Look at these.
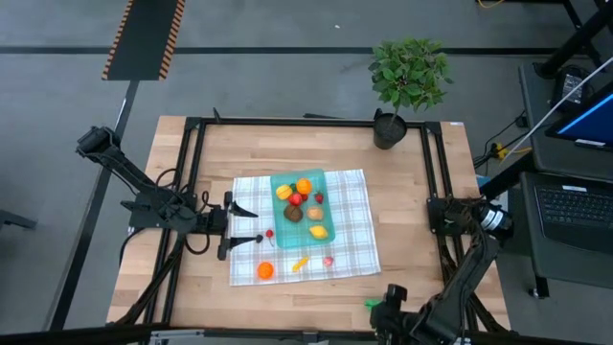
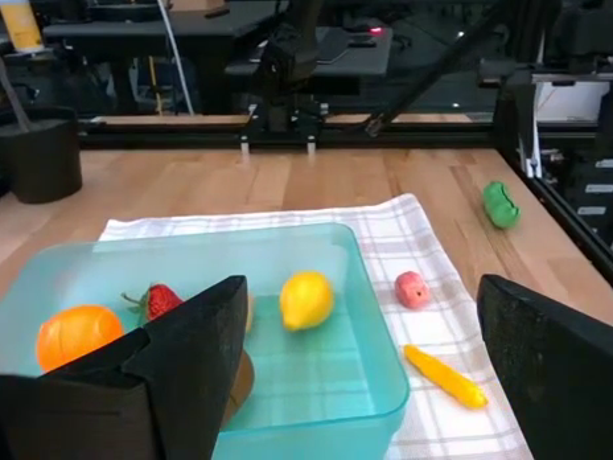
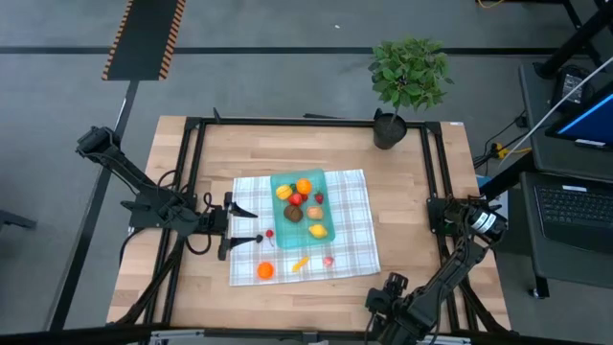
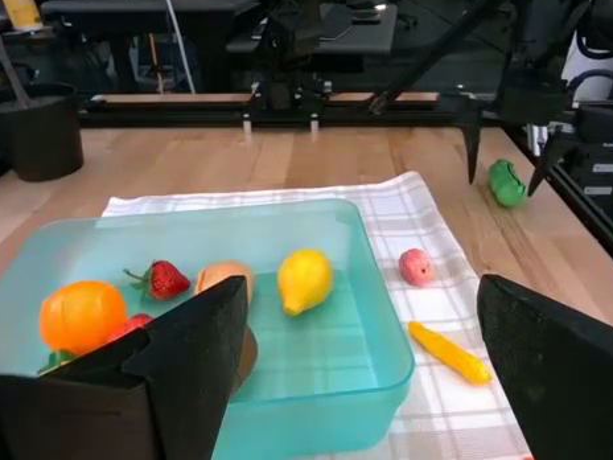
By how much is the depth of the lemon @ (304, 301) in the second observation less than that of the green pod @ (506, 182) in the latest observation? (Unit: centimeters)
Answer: 14.6 cm
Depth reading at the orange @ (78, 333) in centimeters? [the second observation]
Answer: about 28.9 cm
